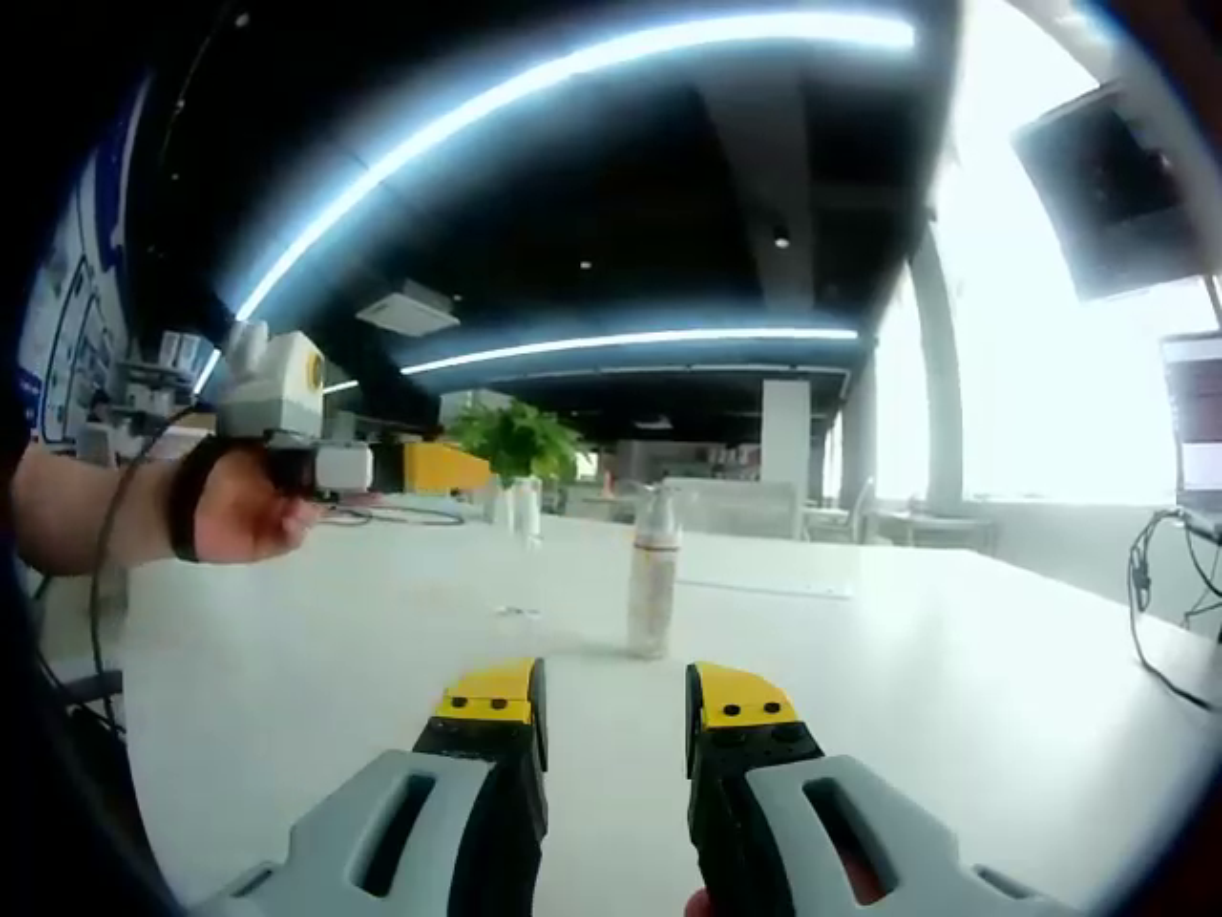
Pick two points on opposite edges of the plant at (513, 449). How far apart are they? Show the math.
Physical size ~ 18.1 cm
Edges: (510, 404), (515, 476)
Apparent size = sqrt((515 - 510)**2 + (476 - 404)**2) = 72 px
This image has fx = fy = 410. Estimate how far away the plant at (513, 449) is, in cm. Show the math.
Depth = focal length * physical size / apparent size = 410 * 18.1 / 72 = 103.1 cm
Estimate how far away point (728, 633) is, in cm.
33.2
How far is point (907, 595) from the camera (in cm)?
44.1
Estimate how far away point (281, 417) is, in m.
0.163
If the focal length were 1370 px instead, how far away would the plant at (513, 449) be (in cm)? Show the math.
Depth = focal length * physical size / apparent size = 1370 * 18.1 / 72 = 344.4 cm
